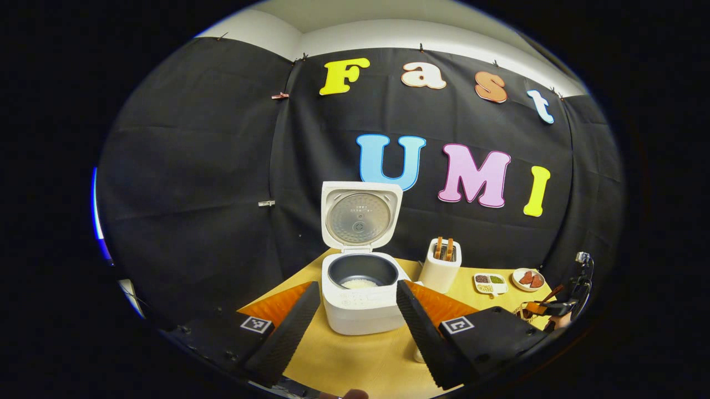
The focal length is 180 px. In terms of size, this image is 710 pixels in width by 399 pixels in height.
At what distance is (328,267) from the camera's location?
0.497m

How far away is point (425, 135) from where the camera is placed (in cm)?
73.0

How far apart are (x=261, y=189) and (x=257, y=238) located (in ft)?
1.051

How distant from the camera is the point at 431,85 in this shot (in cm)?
64.5

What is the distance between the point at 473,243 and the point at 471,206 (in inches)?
8.80

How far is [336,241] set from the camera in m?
0.573

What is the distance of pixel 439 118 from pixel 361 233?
692 millimetres

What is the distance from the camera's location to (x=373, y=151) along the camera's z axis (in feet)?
2.704

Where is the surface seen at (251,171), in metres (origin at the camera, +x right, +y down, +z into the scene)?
(-0.560, -0.197, 0.818)

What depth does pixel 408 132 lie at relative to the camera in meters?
0.752

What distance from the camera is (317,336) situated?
1.123 ft

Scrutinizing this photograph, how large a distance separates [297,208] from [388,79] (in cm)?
96.6

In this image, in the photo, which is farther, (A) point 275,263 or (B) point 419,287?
(A) point 275,263

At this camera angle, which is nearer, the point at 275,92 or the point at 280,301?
the point at 280,301

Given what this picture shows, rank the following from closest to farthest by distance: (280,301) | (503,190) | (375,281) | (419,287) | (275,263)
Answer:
(280,301) < (419,287) < (375,281) < (503,190) < (275,263)

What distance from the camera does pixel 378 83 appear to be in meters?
0.730

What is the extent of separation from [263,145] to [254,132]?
101mm

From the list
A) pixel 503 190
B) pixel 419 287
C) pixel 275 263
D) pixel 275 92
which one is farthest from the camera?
pixel 275 263

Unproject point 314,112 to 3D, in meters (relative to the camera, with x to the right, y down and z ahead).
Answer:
(-0.236, -0.581, 0.855)

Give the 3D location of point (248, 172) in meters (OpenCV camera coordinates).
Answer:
(-0.570, -0.191, 0.799)

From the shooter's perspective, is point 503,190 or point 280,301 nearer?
point 280,301

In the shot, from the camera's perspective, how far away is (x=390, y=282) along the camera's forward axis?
1.612 feet

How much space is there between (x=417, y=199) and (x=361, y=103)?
62.3 centimetres
